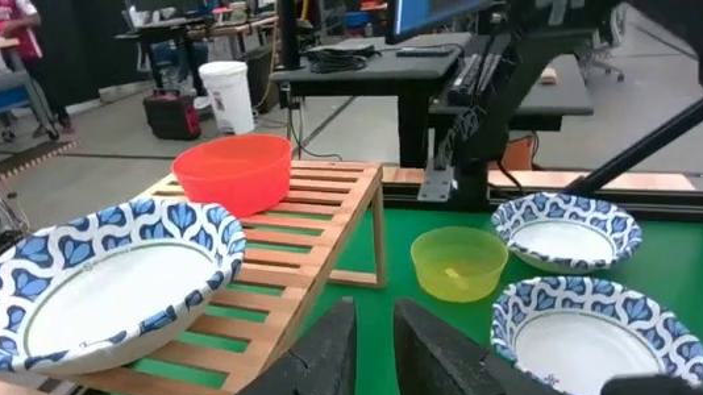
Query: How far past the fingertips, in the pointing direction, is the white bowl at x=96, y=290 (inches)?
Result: I'd say 7.0 inches.
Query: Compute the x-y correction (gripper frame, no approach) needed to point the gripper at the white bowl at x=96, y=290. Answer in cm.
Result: It's 18.3 centimeters left and 8.2 centimeters down in the gripper's frame.
